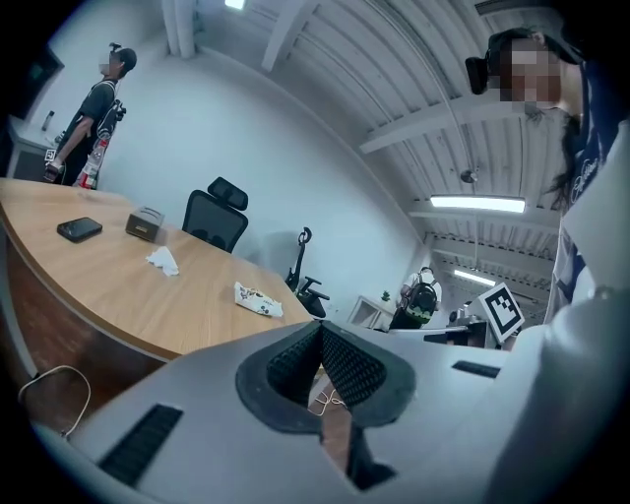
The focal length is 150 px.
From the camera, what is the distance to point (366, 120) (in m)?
1.698

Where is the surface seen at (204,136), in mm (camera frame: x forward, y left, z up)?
(1135, 1214, 1228)

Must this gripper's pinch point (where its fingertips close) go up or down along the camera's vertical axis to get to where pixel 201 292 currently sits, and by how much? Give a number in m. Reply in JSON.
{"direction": "down", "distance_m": 0.064}

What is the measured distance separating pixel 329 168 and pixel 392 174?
1353 mm

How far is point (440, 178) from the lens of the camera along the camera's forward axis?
1.879m

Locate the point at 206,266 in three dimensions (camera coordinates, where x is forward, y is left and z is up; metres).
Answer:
(0.502, 0.433, -0.065)

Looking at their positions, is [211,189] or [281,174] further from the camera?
[281,174]

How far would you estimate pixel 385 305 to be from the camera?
2.625 meters

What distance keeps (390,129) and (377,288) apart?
284.3 cm

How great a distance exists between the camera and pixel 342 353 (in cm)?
7.5

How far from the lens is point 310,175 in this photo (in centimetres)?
182.0

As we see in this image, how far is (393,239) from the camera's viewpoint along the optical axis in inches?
115.08

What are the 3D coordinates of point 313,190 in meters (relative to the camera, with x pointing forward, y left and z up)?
(1.884, 0.043, 0.786)

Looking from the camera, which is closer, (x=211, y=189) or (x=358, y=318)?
(x=211, y=189)

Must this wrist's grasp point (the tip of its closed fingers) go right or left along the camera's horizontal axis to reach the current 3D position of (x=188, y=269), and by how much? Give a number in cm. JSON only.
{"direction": "left", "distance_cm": 43.1}

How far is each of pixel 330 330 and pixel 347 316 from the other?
293.5cm

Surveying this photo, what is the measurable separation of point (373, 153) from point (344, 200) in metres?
0.992

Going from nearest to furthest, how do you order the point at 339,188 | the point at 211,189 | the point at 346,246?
the point at 211,189 → the point at 339,188 → the point at 346,246

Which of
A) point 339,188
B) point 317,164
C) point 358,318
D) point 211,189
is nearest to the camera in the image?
point 211,189

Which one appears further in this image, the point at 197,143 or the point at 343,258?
the point at 343,258

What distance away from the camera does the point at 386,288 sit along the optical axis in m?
3.162

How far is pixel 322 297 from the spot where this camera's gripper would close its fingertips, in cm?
141.9

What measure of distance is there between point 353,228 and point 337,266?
0.661 meters

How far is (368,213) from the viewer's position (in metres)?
2.425

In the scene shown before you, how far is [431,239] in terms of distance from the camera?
351.4 cm

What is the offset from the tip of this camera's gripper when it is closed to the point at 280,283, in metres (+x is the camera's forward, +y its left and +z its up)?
(0.728, 0.222, -0.146)

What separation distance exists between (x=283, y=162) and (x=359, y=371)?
1.964 meters
